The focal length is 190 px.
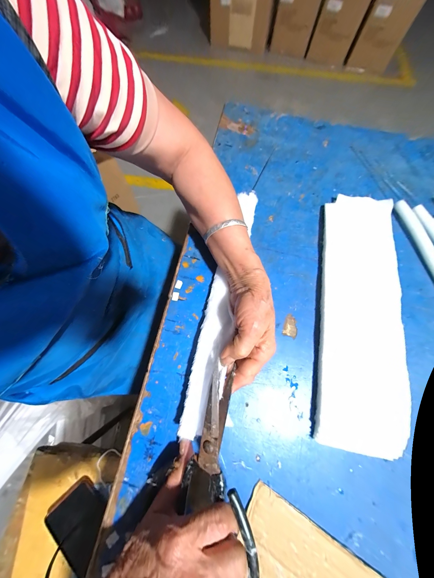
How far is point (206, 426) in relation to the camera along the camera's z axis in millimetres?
184

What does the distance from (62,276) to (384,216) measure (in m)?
0.447

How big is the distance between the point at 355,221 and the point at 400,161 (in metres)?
0.195

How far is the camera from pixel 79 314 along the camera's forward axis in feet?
0.726

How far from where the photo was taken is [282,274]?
0.957ft

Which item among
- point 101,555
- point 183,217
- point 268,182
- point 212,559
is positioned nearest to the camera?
point 212,559

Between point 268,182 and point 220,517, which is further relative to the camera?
point 268,182

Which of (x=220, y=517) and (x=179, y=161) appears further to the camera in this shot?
(x=179, y=161)

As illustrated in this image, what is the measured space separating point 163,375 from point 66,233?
18.7cm

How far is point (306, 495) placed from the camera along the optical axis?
20.5 centimetres

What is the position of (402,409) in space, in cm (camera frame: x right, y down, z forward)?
(22.0, 14.3, 22.2)

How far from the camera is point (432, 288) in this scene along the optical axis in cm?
28.2

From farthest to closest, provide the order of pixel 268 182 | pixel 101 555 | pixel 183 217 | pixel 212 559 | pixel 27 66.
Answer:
1. pixel 183 217
2. pixel 268 182
3. pixel 101 555
4. pixel 212 559
5. pixel 27 66

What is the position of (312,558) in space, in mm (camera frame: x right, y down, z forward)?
(93, 264, 184)

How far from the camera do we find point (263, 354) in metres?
0.193

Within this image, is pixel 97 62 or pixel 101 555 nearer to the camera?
pixel 97 62

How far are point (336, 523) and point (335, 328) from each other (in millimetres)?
206

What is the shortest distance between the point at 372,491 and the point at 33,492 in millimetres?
566

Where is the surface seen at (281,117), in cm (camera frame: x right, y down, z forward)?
(13.9, -37.0, 40.3)

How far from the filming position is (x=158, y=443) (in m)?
0.216

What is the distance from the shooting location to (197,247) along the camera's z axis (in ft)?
0.981

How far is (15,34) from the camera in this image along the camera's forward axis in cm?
10.8

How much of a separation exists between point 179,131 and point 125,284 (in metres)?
0.223
